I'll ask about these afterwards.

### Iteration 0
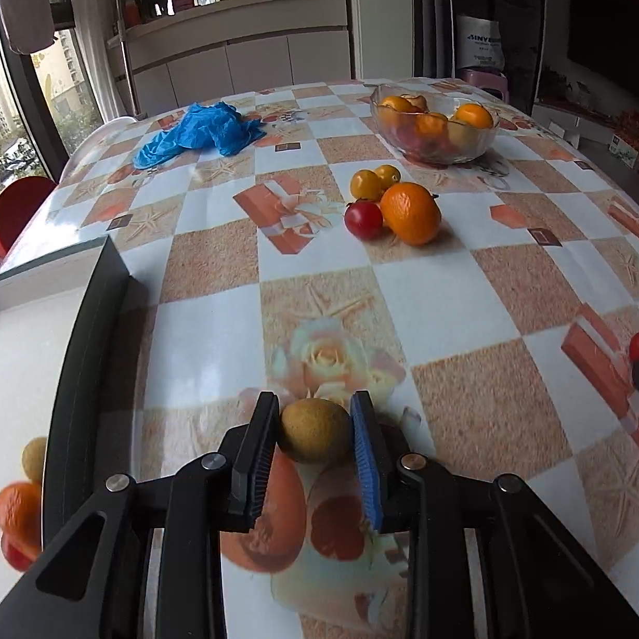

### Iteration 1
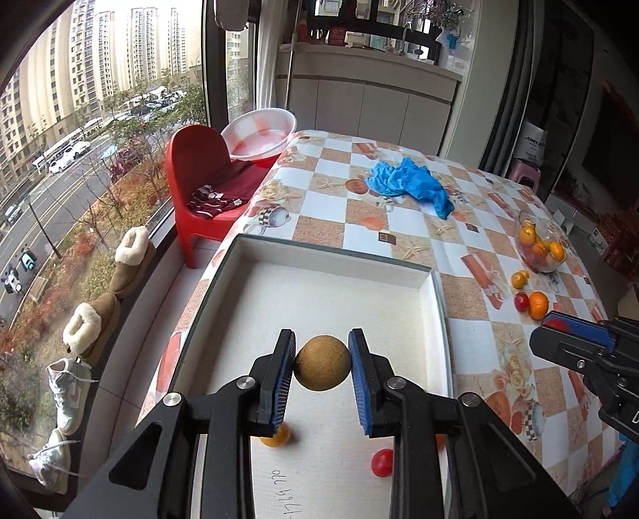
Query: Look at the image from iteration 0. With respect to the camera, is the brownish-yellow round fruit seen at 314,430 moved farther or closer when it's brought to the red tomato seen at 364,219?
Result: farther
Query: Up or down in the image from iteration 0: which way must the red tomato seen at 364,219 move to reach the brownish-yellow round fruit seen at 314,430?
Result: down
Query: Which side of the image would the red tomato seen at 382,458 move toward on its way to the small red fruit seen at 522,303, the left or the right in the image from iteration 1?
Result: right
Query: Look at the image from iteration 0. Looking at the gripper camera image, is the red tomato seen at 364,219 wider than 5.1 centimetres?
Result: no
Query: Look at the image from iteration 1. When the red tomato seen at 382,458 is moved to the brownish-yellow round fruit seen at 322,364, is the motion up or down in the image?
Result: up
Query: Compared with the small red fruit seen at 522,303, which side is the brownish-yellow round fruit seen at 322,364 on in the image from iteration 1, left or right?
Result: left
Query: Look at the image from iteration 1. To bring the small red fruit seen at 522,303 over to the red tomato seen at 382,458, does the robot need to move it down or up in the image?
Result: down
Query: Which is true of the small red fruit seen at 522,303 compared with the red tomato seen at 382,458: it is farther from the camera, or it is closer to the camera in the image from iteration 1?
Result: farther
